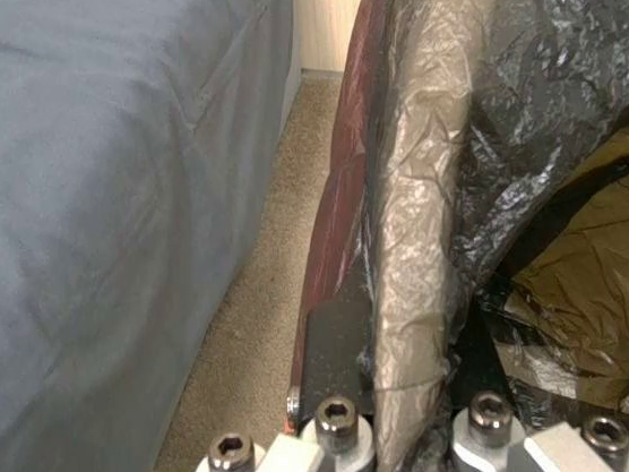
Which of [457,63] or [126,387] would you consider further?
[126,387]

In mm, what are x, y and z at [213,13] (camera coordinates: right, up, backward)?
(-91, 150, -502)

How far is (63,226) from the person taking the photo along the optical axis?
0.35 m

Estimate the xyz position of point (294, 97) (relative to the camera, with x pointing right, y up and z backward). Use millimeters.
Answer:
(-29, 155, -830)

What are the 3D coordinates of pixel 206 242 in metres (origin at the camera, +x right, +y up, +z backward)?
(-0.095, -0.005, -0.495)

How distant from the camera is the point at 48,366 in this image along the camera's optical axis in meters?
0.33

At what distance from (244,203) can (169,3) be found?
0.16 metres

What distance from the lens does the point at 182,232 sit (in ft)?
1.49

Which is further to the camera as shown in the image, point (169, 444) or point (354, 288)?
point (169, 444)

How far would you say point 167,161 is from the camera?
43.3cm

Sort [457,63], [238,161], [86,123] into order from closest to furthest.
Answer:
[457,63] < [86,123] < [238,161]

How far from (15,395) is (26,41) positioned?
0.24m

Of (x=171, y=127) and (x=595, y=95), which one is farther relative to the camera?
(x=171, y=127)

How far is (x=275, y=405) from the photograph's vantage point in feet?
1.83

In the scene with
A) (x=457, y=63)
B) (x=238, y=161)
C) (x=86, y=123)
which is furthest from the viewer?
(x=238, y=161)

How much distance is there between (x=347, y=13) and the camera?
0.79 metres

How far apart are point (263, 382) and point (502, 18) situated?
0.49 m

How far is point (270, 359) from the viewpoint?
58.9 cm

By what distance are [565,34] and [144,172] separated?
34.2cm

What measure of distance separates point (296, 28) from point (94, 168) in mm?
504

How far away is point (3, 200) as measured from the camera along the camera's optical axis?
1.143 feet

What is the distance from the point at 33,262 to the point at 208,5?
0.805 ft

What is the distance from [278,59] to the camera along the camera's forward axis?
0.64m
